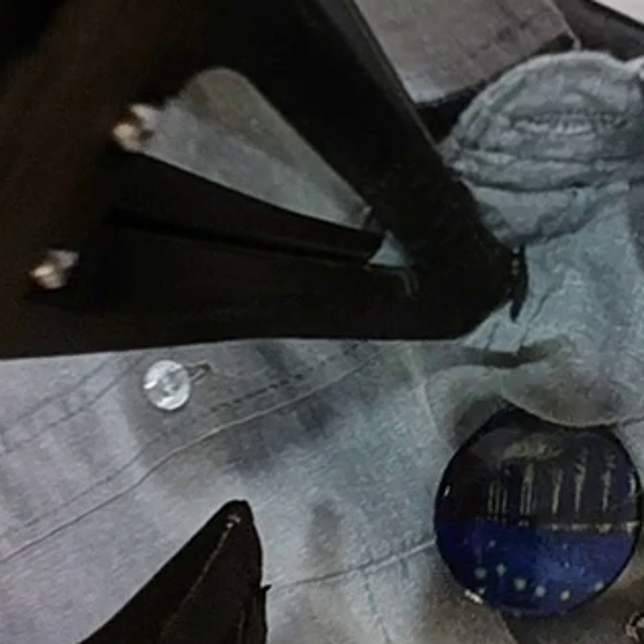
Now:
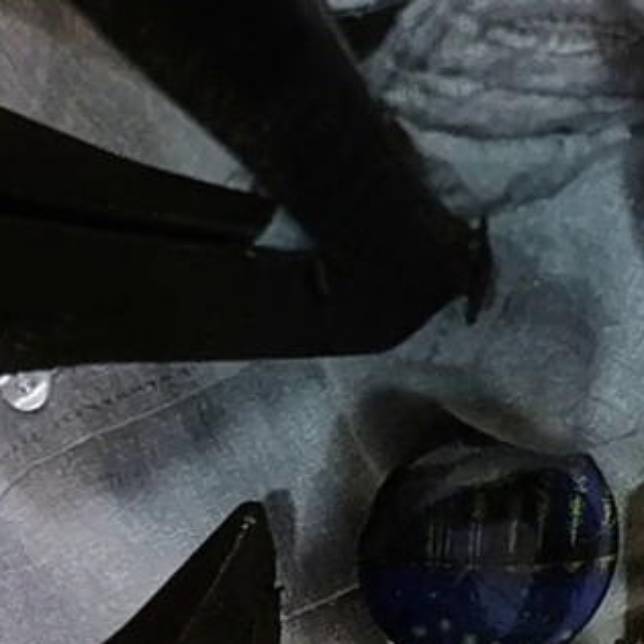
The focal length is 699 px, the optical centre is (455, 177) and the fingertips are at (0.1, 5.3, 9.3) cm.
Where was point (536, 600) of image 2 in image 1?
[574, 553]
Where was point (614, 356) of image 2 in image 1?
[625, 350]
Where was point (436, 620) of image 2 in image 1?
[494, 565]
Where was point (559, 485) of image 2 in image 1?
[592, 461]
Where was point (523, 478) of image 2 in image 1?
[564, 453]
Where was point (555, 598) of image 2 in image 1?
[589, 553]
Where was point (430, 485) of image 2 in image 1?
[491, 456]
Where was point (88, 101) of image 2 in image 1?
[228, 168]
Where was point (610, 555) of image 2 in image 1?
[635, 521]
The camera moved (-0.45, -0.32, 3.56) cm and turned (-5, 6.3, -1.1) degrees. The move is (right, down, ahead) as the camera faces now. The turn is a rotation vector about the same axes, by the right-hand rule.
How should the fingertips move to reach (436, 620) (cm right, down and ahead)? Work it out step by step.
Same point in image 1: (494, 565)
Lens distortion: too large to triangulate
Estimated depth ~ 9.1 cm
Right of the camera ~ -0.3 cm
Down from the camera ~ 6.7 cm
From the fingertips = (right, down, depth) - fingertips = (-0.3, 6.7, 9.1) - (0.1, 5.3, 9.3) = (-0.4, 1.4, -0.2) cm
Between the fingers? maybe
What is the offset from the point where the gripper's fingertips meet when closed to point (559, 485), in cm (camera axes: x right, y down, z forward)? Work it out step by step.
Same point in image 1: (592, 461)
Lens distortion: large, but it has little effect on this depth
With the camera's turn undone = (592, 461) rotated by (5, -6.3, 1.1) degrees = (506, 390)
Shift in y = 390 - 485 = -95 px
Pixels from centre = 390 - 177 = 213 px
Depth = (focal length * move down - pixels from centre * move ahead) / shift = (699 * (-0.32) - 213 * 3.56) / (-95) = (-223.68 - 758.28) / (-95) = -981.96 / (-95) = 10.3 cm
Right of the camera ~ 1.7 cm
Down from the camera ~ 4.9 cm
From the fingertips = (right, down, depth) - fingertips = (1.7, 4.9, 10.3) - (0.1, 5.3, 9.3) = (1.6, -0.4, 1.0) cm
Between the fingers? maybe
